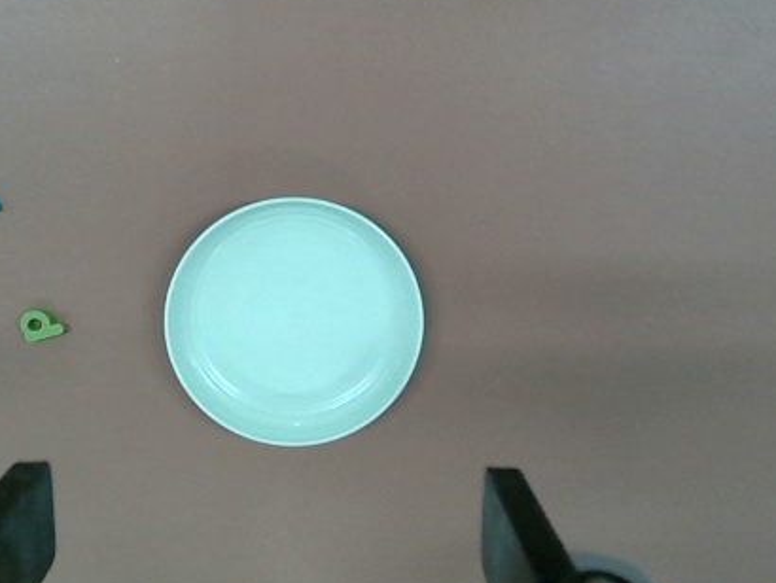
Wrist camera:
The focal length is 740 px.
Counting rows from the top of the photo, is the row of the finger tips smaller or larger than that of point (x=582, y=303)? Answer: The row number is larger for the finger tips.
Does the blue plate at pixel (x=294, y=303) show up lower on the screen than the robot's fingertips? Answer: No.
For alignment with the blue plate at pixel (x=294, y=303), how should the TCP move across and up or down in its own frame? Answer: It's 0.8 centimeters left and 5.7 centimeters down in the gripper's frame.
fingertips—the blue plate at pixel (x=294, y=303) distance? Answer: 41.7 centimeters from the fingertips.
